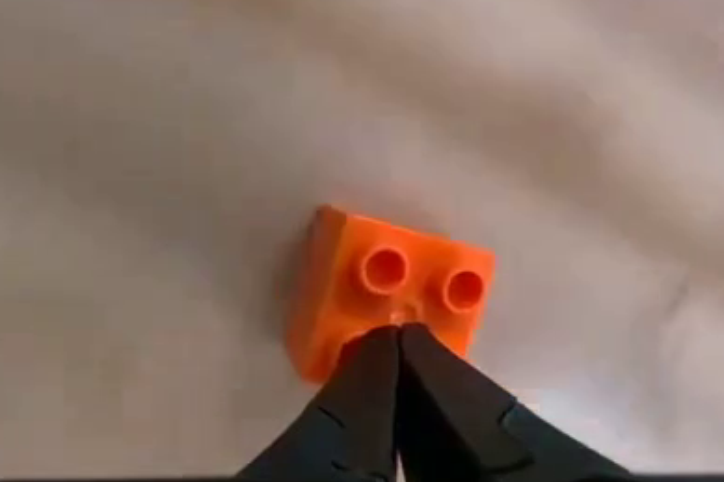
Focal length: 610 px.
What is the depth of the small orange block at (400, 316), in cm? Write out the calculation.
Physical size ≈ 3.6 cm
Opposite edges: (299, 288), (470, 335)
Size in pixels = √((470 − 299)² + (335 − 288)²) = 177 px
Depth = focal length × physical size / size in pixels = 610 × 3.6 / 177 = 12.4 cm
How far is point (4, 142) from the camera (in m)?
0.104
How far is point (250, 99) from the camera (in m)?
0.113
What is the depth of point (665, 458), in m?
0.159
